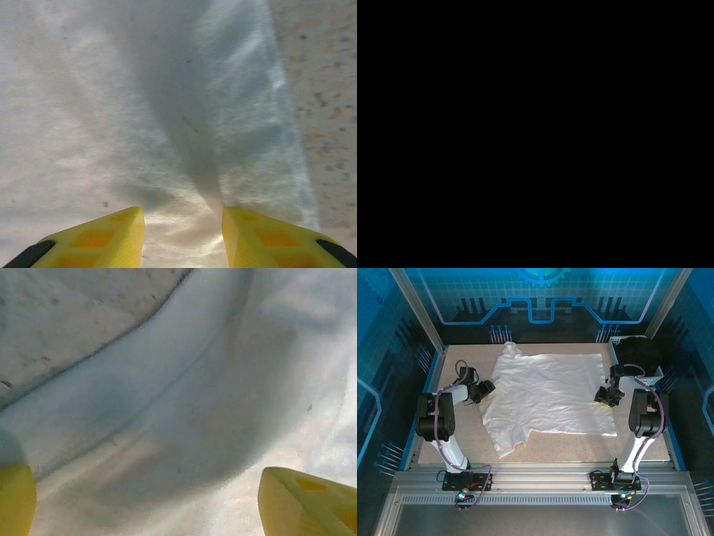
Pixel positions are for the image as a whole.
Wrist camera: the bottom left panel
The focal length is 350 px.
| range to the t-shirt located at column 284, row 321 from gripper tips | 0.083m |
